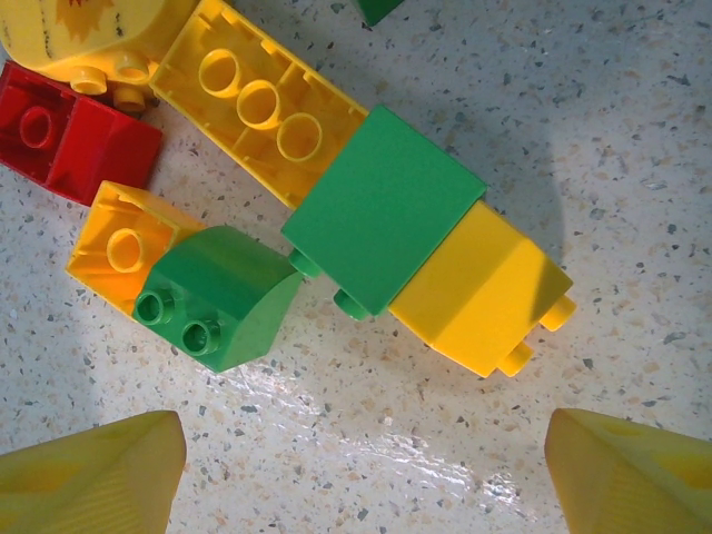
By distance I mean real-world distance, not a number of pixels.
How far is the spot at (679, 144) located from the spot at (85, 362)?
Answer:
My estimate is 202 millimetres.
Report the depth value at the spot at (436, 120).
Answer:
Approximately 126 millimetres.
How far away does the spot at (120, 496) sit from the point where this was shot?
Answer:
70 millimetres.
